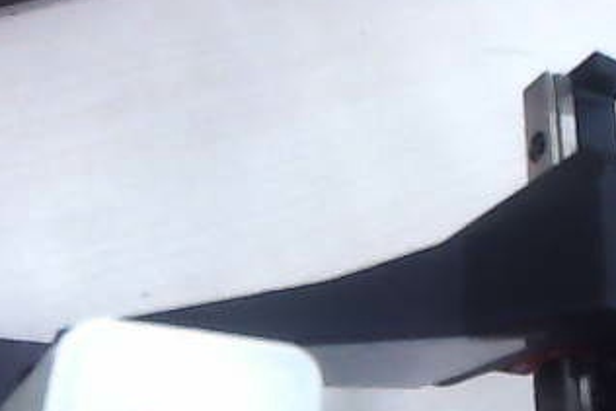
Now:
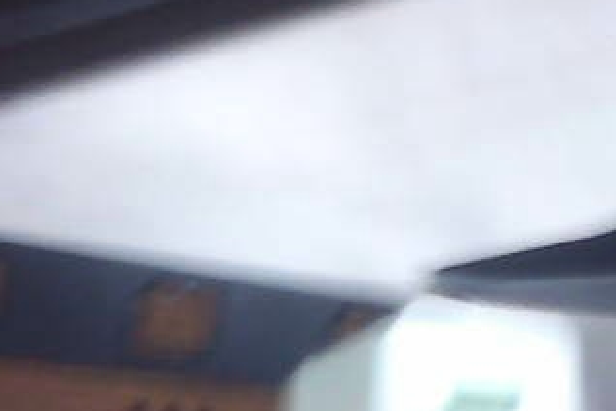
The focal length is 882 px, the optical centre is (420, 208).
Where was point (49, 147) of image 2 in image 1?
out of view
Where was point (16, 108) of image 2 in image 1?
out of view
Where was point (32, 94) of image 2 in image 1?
out of view
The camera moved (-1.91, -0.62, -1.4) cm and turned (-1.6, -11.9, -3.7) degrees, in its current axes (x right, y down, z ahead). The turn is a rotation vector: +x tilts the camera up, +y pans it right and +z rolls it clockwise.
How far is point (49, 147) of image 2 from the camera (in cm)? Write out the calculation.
Match in image 1: out of view, so can't triangulate
Estimated depth ≈ 21.9 cm
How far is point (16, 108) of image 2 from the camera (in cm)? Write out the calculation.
Match in image 1: out of view, so can't triangulate
Estimated depth ≈ 21.8 cm
